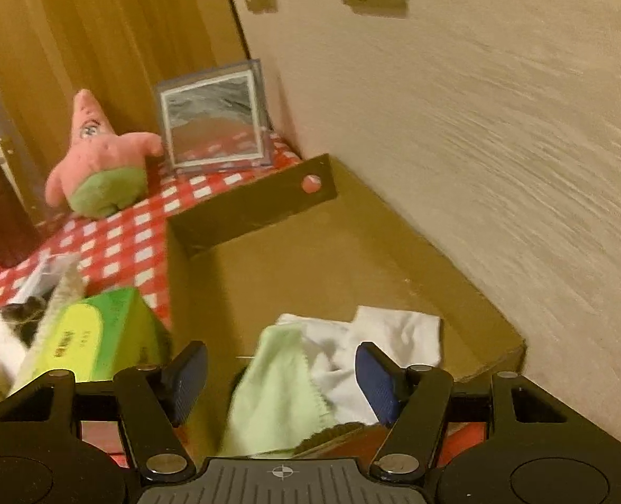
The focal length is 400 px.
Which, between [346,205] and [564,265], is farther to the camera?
[346,205]

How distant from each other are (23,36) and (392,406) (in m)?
0.854

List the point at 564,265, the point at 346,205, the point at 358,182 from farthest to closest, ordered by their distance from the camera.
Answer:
1. the point at 346,205
2. the point at 358,182
3. the point at 564,265

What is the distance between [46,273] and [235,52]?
561 millimetres

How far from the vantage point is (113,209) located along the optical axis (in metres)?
0.651

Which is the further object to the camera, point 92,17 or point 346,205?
point 92,17

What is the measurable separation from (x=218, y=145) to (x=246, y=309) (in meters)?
0.356

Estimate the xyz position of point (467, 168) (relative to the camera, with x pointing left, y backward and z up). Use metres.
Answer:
(-0.095, -0.223, 0.050)

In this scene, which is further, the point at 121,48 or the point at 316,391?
the point at 121,48

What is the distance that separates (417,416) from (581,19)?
0.141 metres

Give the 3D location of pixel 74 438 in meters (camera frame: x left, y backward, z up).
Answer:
(0.045, -0.060, -0.036)

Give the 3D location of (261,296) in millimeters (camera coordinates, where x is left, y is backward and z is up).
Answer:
(50, -403, -46)

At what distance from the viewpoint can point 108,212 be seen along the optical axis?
2.123ft

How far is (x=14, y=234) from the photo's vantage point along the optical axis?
0.608 m

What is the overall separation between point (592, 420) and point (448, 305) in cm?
16.2

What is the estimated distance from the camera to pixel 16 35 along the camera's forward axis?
0.524m

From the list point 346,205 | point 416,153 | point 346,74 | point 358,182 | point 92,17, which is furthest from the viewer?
point 92,17

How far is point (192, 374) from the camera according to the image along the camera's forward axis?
4.56 inches

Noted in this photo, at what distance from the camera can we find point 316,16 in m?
0.335

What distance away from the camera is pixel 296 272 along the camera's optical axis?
1.375 ft

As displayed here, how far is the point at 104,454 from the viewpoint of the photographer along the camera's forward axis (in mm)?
58

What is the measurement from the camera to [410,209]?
33.0 cm

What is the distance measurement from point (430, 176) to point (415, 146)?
0.080 feet
